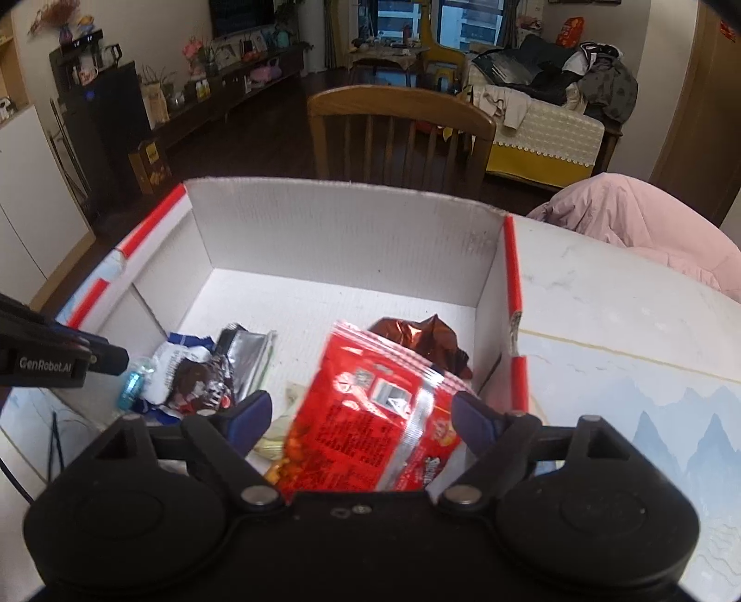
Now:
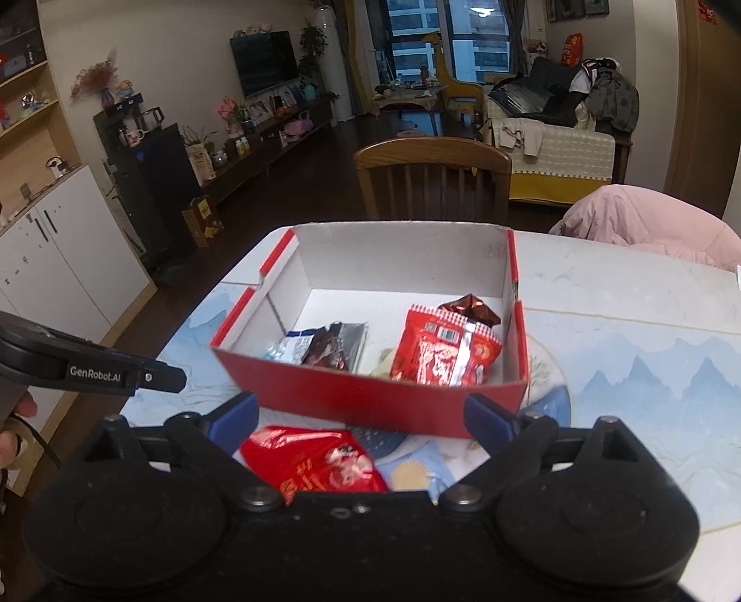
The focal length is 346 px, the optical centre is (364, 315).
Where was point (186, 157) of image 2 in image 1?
[140, 98]
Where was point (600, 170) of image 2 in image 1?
[583, 155]
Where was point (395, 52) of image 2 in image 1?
[380, 12]
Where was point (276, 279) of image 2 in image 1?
[147, 262]
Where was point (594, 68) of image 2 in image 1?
[594, 52]
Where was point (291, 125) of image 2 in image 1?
[257, 71]
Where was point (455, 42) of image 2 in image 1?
[445, 8]
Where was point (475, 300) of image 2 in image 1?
[439, 323]
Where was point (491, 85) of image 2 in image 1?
[475, 54]
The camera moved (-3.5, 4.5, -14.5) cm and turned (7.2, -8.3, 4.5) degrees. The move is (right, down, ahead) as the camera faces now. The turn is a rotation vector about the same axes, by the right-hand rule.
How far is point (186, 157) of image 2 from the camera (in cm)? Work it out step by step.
Same point in image 1: (140, 98)
Lens distortion: too large to triangulate
Estimated depth: about 206.8 cm
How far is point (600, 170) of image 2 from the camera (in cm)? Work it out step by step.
Same point in image 1: (583, 155)
Lens distortion: too large to triangulate
Estimated depth: about 146.6 cm
